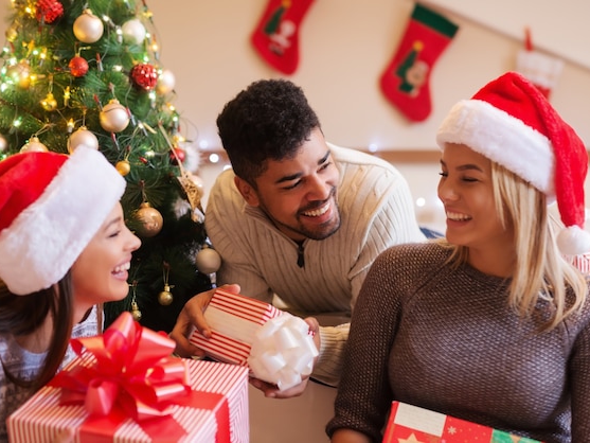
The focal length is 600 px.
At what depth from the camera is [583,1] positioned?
243cm

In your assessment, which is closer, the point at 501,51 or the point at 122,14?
the point at 122,14

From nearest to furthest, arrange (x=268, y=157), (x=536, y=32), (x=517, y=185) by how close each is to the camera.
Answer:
1. (x=517, y=185)
2. (x=268, y=157)
3. (x=536, y=32)

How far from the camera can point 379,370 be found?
1.20m

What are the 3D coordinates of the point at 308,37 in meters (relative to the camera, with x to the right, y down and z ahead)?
(0.06, -0.81, 2.65)

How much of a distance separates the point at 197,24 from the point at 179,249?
4.53 ft

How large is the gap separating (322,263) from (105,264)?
667 mm

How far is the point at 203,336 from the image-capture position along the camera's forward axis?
116cm

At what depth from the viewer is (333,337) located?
134 cm

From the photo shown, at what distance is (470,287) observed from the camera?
1126 millimetres

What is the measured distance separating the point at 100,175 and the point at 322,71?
5.94ft

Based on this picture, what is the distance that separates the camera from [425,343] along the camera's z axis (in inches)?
44.6

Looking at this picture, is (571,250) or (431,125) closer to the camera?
(571,250)

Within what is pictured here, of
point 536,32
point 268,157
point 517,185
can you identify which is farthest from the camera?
point 536,32

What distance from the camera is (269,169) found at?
1406mm

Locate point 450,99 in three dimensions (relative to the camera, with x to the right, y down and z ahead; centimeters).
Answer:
(68, -54, 263)

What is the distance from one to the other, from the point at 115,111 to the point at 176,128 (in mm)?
336

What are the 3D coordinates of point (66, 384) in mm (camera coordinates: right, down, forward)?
(-346, 246, 903)

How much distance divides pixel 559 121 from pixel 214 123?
6.35ft

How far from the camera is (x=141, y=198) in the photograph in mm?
1637

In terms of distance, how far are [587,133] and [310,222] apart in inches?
66.1

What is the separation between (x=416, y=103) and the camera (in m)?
2.64

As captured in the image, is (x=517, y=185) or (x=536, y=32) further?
(x=536, y=32)
